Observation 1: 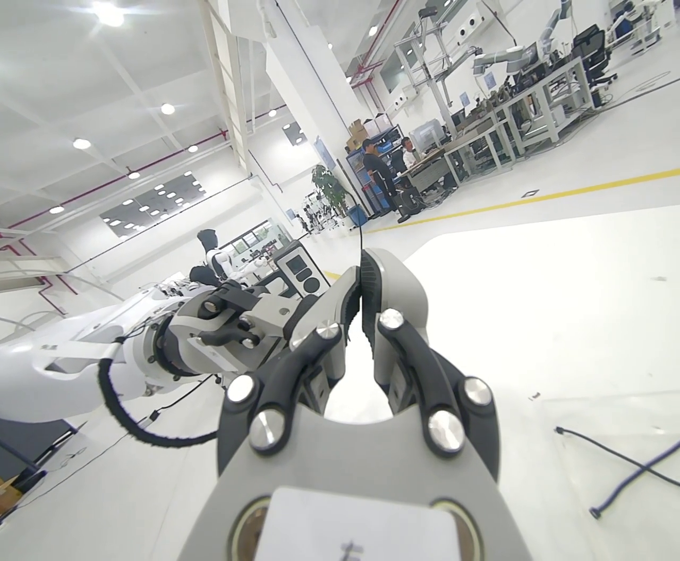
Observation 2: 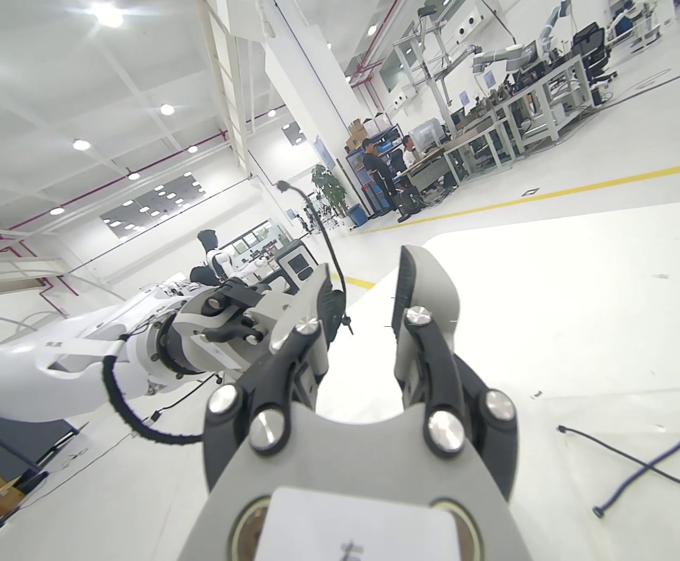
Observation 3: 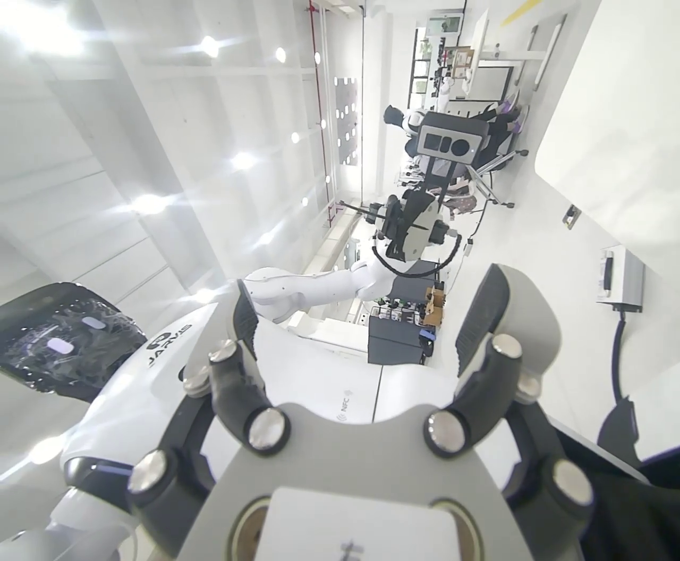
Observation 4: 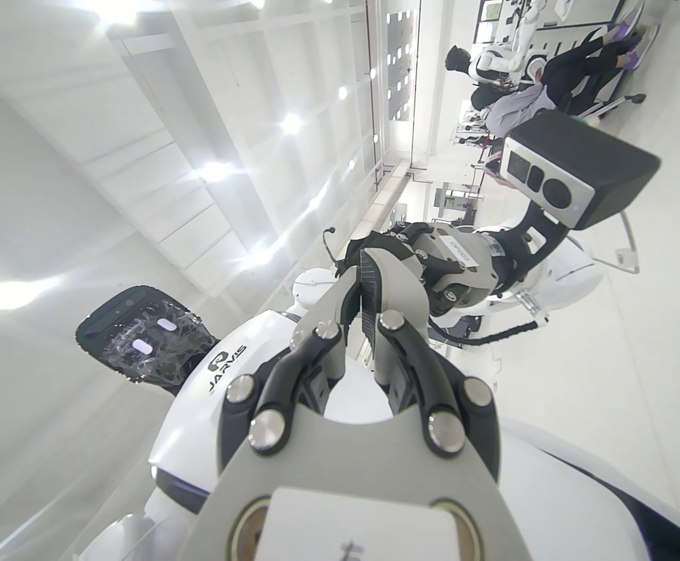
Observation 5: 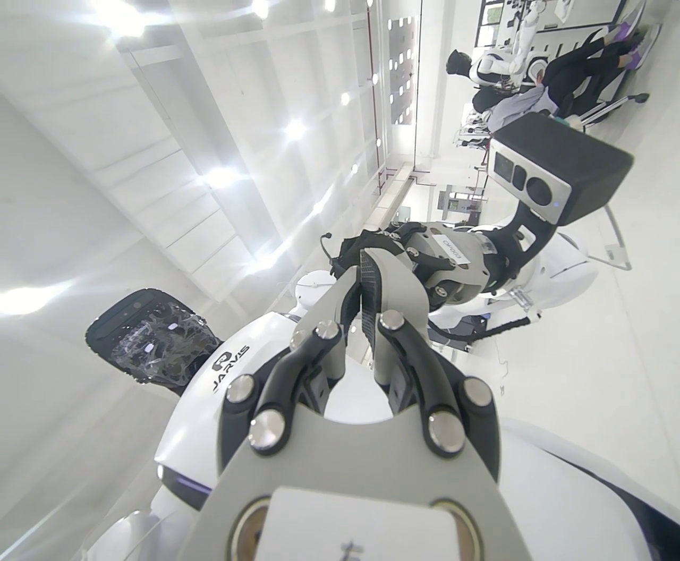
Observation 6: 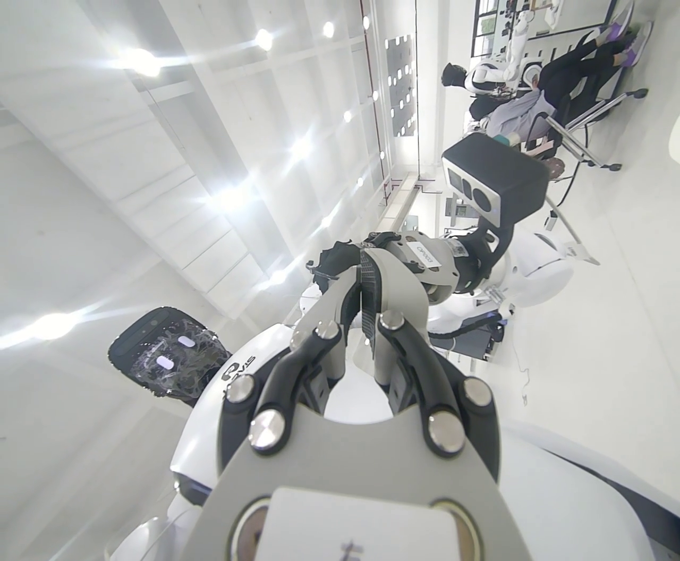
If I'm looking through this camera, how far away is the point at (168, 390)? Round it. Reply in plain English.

The z-distance from the camera to the point at (168, 390) is 49cm.

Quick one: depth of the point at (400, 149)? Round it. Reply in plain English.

From the viewpoint of this photo, the point at (400, 149) is 705cm away.

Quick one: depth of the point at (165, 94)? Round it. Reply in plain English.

In this image, the depth of the point at (165, 94) is roughly 245cm.

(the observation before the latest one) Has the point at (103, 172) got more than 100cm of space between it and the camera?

yes

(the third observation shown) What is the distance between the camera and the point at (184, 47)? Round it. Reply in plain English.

The camera is separated from the point at (184, 47) by 371cm.

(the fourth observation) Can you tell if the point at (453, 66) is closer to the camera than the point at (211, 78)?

yes

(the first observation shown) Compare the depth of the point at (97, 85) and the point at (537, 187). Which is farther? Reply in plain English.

Between the point at (97, 85) and the point at (537, 187), the one lying at greater depth is the point at (97, 85).

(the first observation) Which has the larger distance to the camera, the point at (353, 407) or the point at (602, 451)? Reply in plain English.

From the camera's viewpoint, the farther of the point at (353, 407) and the point at (602, 451) is the point at (353, 407).

